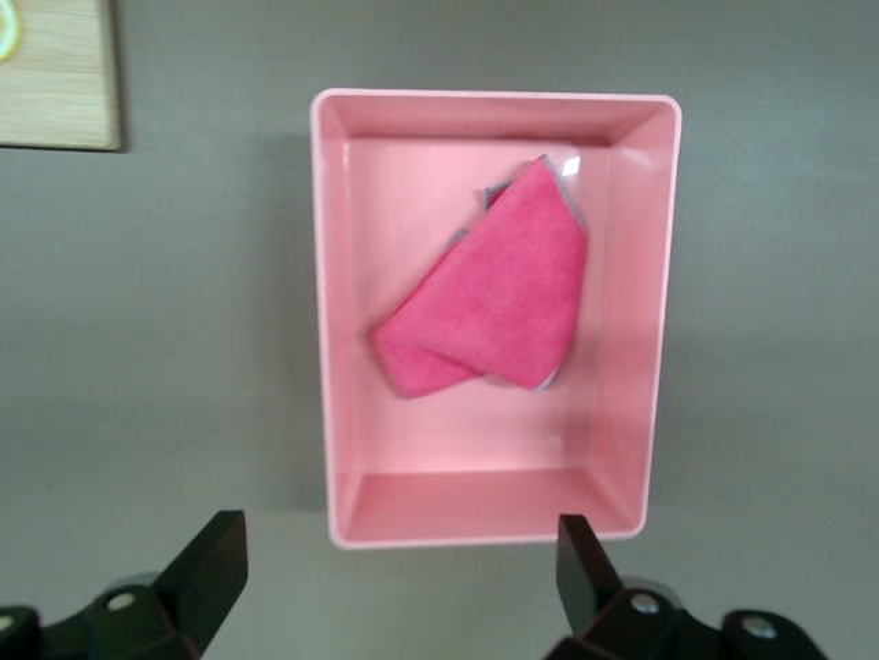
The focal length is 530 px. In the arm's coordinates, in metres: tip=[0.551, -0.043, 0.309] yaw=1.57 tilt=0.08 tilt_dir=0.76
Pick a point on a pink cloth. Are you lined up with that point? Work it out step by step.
Pink cloth: at (492, 310)
Going straight down, the gripper lands at: (406, 345)
Offset right in the picture ≈ 0.072 m
Offset up in the picture ≈ 0.028 m
Picture right, in the arm's axes = (cos(yaw), sin(yaw)) = (cos(1.57), sin(1.57)) = (0.001, 1.000)
Picture up, in the arm's axes = (-sin(yaw), cos(yaw)) = (-1.000, 0.001)
Move = offset right × picture right + offset up × picture up = 0.072 × (0.001, 1.000) + 0.028 × (-1.000, 0.001) = (-0.028, 0.072) m
New position = tip + move = (0.551, -0.043) + (-0.028, 0.072) = (0.523, 0.029) m
Distance to move = √((-0.028)² + 0.072²) = 0.077 m
Lined up (within 0.02 m)? 0.077 ≥ 0.02, so no
